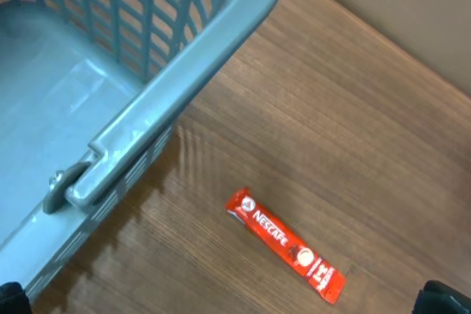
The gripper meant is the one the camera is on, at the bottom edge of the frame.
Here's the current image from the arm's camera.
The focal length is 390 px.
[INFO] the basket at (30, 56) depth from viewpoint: 16 inches
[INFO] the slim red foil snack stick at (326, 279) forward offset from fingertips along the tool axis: 10 inches
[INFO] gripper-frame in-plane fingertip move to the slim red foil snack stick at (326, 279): 4 inches right / 9 inches down
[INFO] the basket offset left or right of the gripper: 8 inches left
